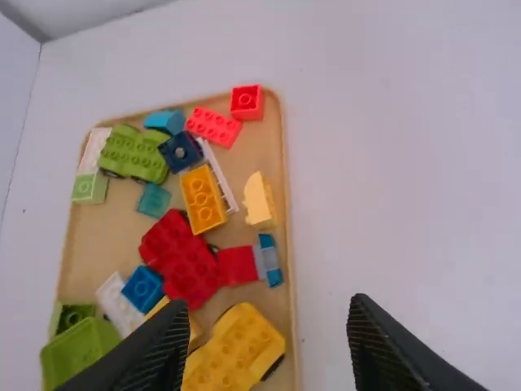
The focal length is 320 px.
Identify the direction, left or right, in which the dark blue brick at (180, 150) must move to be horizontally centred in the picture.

right

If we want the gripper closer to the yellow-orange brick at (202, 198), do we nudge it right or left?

left

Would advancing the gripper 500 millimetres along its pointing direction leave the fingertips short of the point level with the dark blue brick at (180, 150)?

No

